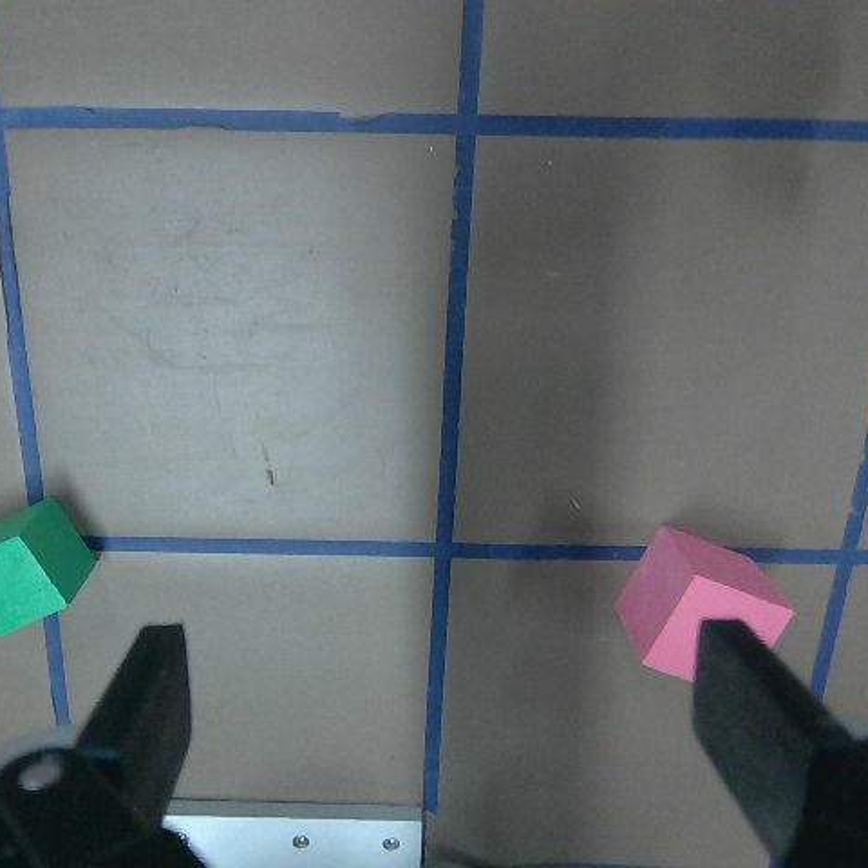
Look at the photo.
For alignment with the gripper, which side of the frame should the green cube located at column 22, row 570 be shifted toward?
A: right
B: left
A
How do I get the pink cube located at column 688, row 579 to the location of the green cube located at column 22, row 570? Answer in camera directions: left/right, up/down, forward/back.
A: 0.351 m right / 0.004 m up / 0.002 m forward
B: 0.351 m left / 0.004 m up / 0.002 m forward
B
